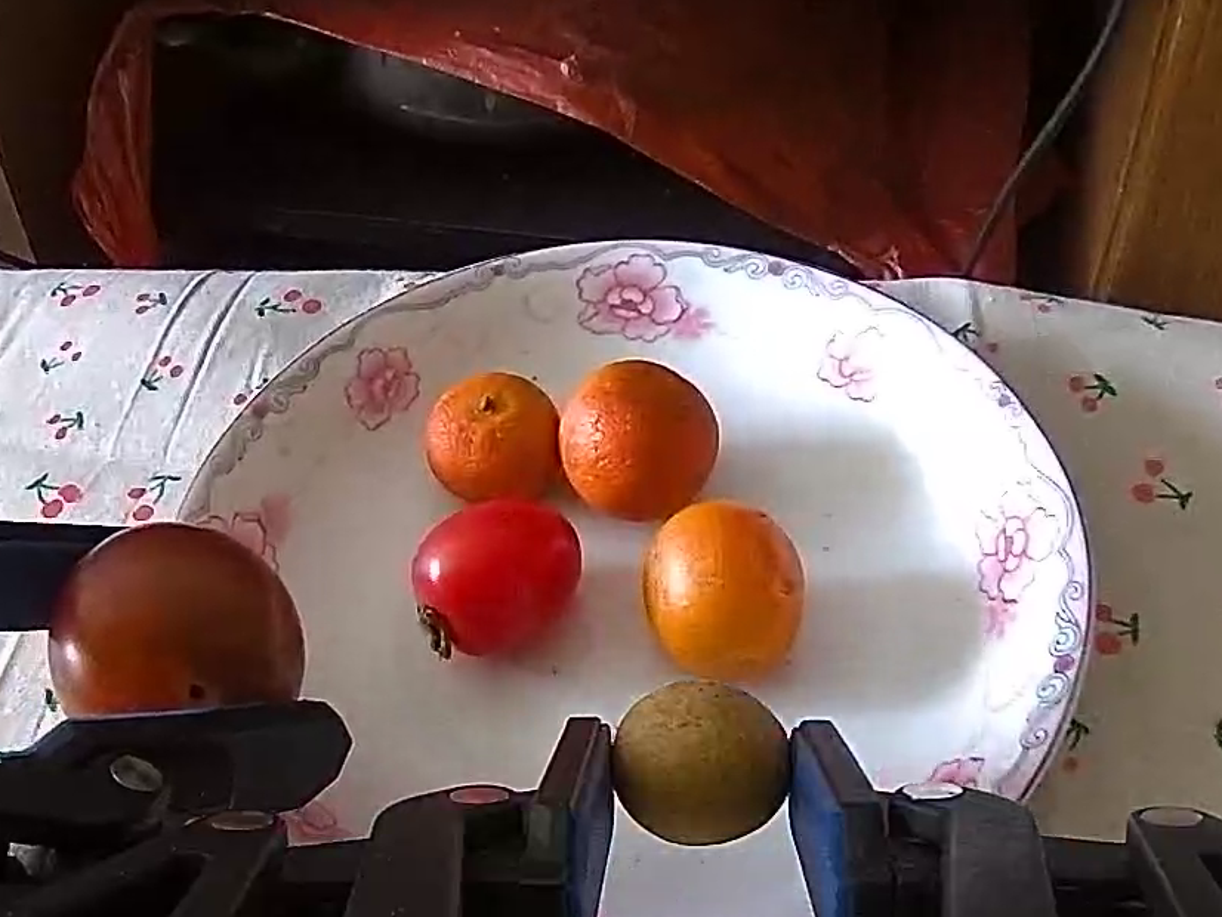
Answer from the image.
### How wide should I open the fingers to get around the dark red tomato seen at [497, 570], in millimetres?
33

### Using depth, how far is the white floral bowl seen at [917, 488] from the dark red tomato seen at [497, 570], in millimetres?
93

